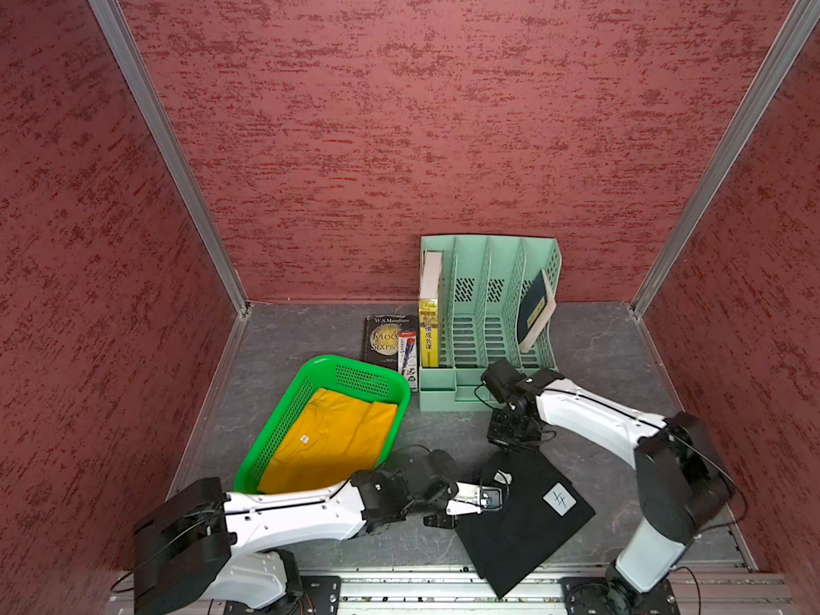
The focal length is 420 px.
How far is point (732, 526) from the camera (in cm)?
89.2
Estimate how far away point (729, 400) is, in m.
0.917
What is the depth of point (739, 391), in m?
0.887
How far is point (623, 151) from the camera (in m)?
0.913
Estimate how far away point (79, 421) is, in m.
0.677
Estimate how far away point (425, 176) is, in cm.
95.6
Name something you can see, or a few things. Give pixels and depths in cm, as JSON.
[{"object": "dark green notebook", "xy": [535, 309], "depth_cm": 104.2}, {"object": "yellow book", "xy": [429, 296], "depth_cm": 87.1}, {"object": "black moon book", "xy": [381, 331], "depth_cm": 114.0}, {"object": "pencil box", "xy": [407, 342], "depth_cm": 109.3}]
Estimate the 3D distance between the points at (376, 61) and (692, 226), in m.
0.832
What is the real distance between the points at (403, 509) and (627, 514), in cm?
53.2
